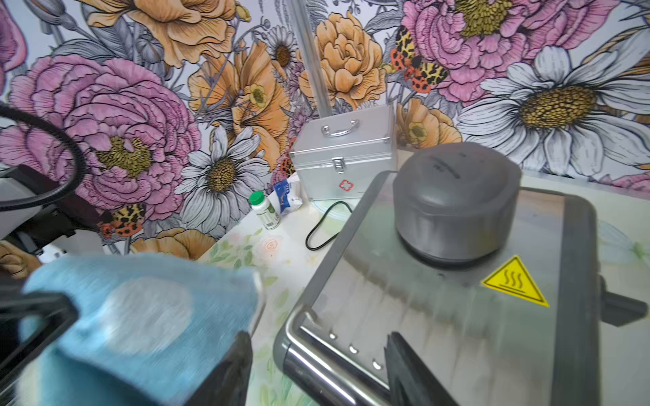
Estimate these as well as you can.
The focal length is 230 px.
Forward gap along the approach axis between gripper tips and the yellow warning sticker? approximately 5.0 centimetres
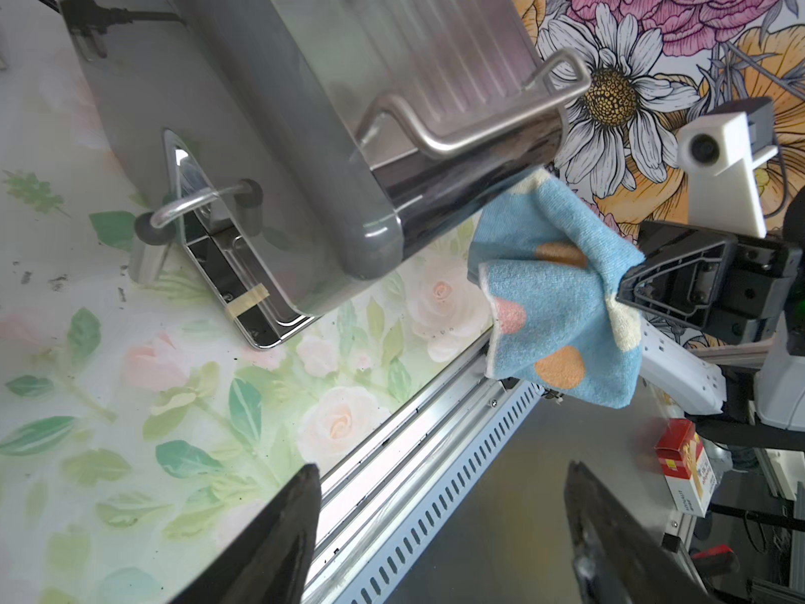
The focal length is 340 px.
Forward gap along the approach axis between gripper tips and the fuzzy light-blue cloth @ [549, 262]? approximately 18.1 centimetres
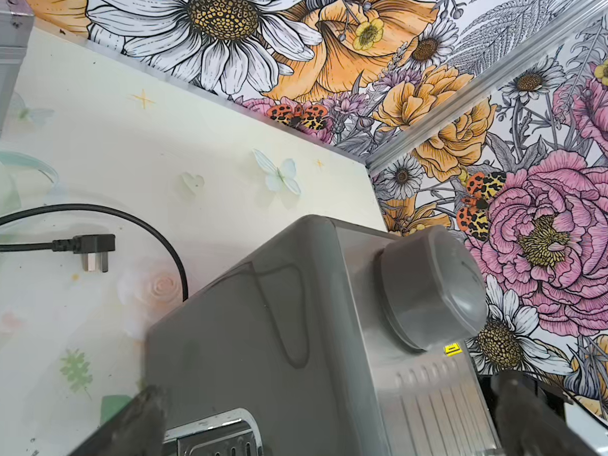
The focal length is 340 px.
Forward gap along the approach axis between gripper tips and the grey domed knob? approximately 11.4 centimetres
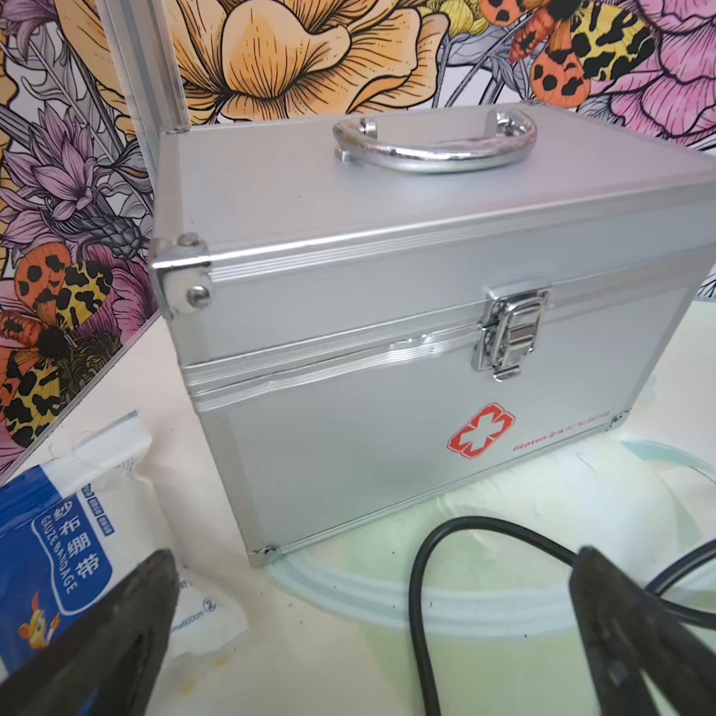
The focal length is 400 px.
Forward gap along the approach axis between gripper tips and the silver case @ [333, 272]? approximately 5.6 centimetres
